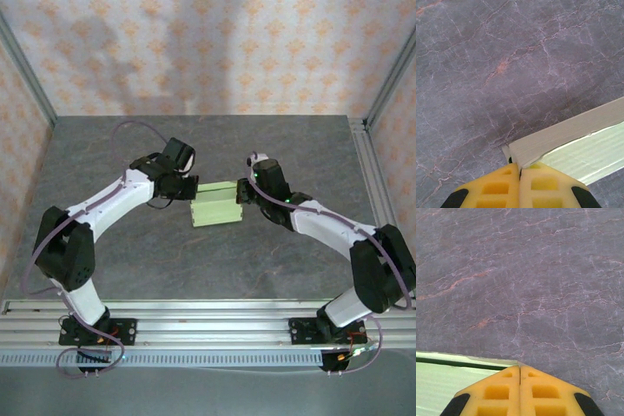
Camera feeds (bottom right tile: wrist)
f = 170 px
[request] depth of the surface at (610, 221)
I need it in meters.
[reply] 0.27 meters
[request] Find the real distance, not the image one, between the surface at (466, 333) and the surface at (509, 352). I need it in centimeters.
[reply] 8 centimeters
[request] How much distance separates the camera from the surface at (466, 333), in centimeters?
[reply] 27 centimeters
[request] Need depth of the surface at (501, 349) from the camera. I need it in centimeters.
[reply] 24 centimeters
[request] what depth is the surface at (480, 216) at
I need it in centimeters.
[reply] 39 centimeters
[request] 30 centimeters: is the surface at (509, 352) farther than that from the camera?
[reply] no
